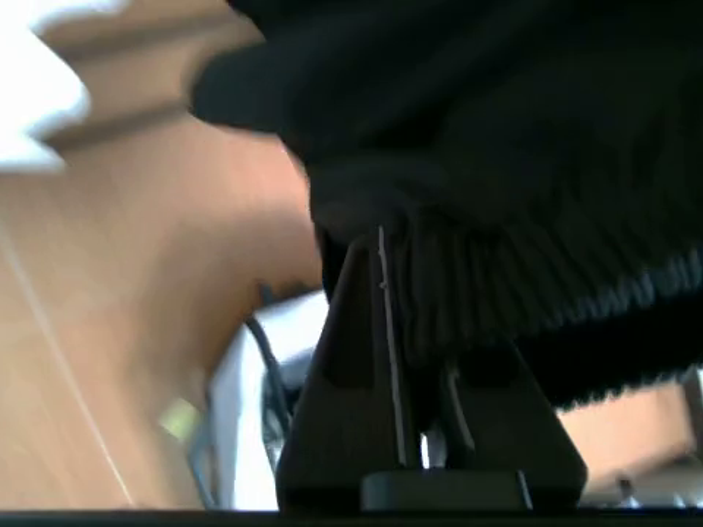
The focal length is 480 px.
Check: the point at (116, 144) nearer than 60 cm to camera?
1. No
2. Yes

1.

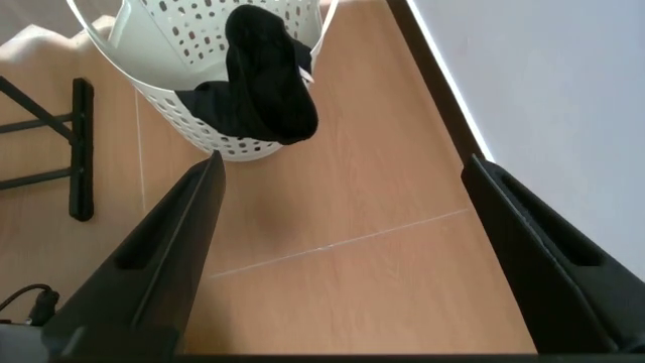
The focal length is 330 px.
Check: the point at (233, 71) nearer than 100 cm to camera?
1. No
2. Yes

2.

